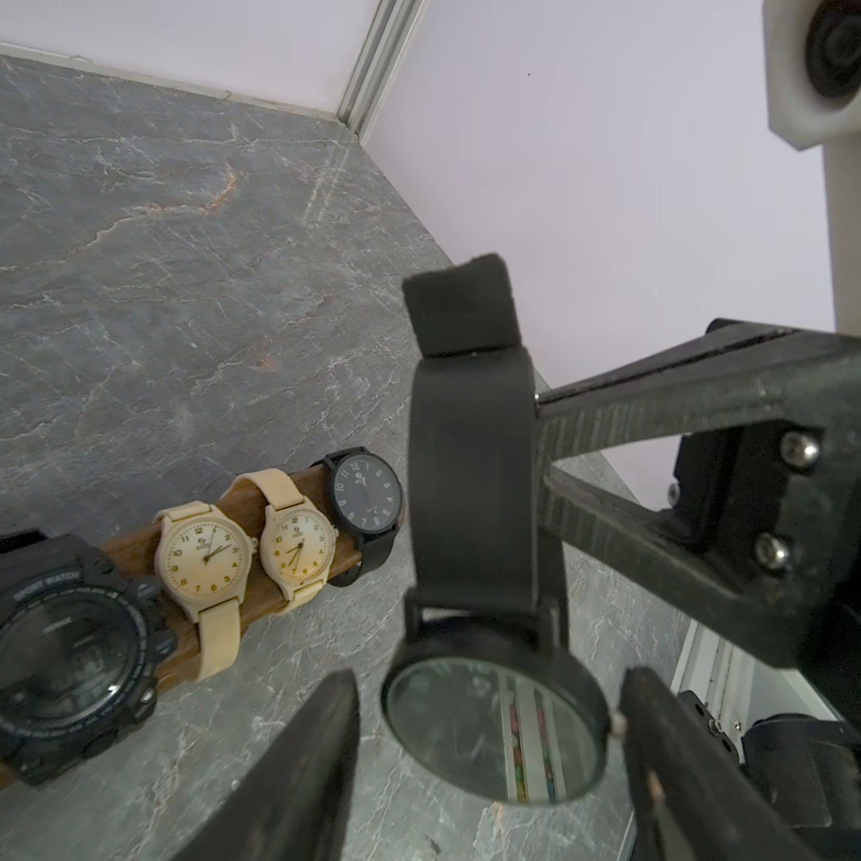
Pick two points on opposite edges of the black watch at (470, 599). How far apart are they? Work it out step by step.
True size: about 7.4 cm
Opposite edges: (418, 363), (515, 803)
Apparent size = sqrt((515 - 418)^2 + (803 - 363)^2) = 451 px
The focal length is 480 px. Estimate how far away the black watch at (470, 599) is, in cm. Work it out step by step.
Distance = focal length * true size / apparent size = 480 * 7.4 / 451 = 7.9 cm
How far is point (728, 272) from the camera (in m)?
0.49
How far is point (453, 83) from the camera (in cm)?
59.6
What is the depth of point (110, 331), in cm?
30.3
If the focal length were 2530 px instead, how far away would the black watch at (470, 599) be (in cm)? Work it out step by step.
Distance = focal length * true size / apparent size = 2530 * 7.4 / 451 = 41.5 cm
